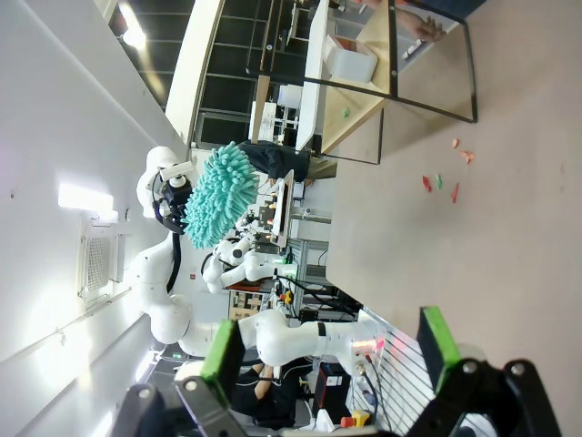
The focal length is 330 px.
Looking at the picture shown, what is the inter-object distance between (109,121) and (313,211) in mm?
2181

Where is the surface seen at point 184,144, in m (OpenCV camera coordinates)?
(-1.834, -1.523, 5.729)

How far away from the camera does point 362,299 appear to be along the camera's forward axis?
32.90 inches

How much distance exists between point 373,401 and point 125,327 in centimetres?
355.4

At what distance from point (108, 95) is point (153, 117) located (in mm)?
1403

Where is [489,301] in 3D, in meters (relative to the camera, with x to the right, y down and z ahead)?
(0.274, 0.099, 0.379)

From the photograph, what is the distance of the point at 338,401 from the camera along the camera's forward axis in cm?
214.8

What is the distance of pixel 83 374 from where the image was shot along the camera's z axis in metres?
2.455

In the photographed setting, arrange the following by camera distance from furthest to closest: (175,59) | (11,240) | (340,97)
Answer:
(175,59) > (11,240) > (340,97)

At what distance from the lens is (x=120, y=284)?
351.9 centimetres

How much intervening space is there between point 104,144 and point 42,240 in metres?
1.235

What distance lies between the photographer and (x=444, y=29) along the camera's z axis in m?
0.521

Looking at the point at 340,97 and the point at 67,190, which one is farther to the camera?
the point at 67,190

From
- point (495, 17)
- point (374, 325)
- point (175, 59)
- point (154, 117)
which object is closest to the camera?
point (495, 17)

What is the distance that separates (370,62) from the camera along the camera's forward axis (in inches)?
17.83

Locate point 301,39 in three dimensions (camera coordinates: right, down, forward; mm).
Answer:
(260, -2961, 4650)

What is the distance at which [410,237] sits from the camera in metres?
0.630

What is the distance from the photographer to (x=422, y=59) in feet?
2.014

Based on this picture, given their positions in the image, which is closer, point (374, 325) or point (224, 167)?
point (224, 167)

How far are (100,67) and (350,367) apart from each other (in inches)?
115.66

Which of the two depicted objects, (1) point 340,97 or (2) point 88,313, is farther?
(2) point 88,313

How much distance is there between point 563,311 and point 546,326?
0.098 feet

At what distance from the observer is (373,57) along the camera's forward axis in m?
0.453
